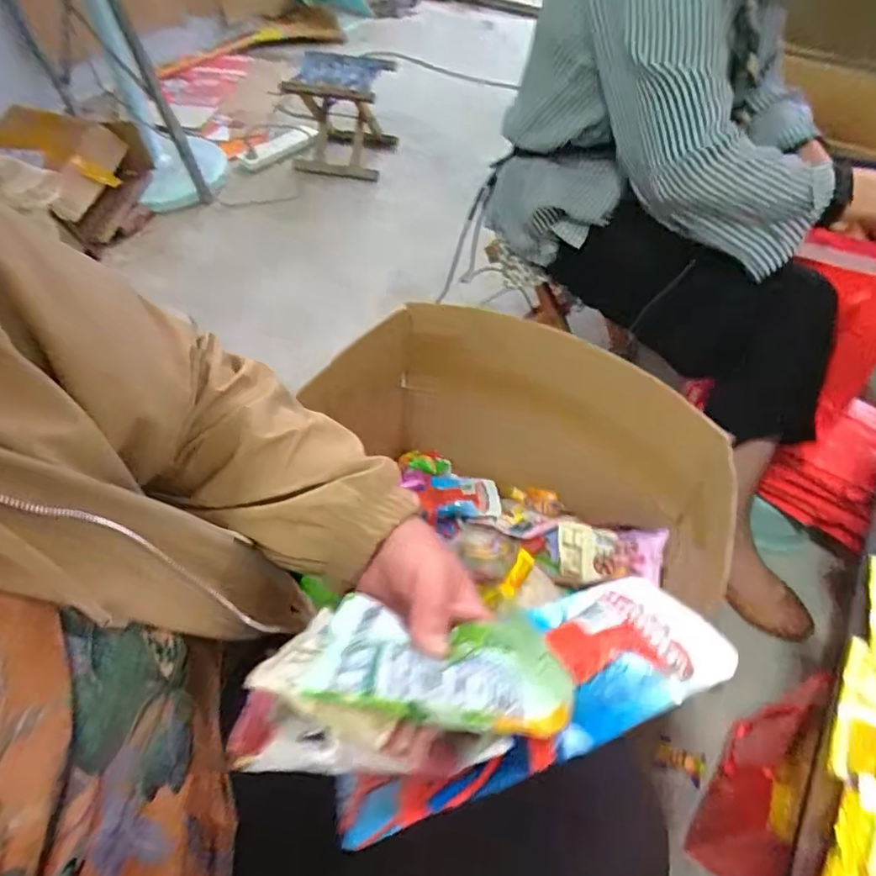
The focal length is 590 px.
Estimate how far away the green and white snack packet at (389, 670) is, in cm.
30.1
